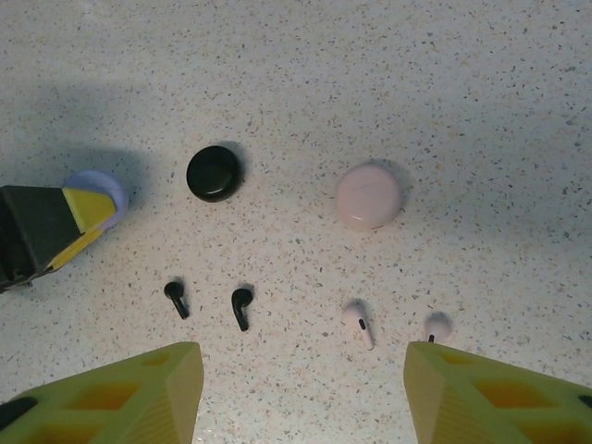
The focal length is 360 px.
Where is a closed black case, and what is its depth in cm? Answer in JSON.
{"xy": [215, 173], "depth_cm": 30.2}
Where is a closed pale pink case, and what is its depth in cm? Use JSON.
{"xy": [368, 196], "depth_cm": 26.5}
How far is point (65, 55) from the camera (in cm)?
40.3
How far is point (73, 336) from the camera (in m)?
0.319
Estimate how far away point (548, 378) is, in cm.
6.9
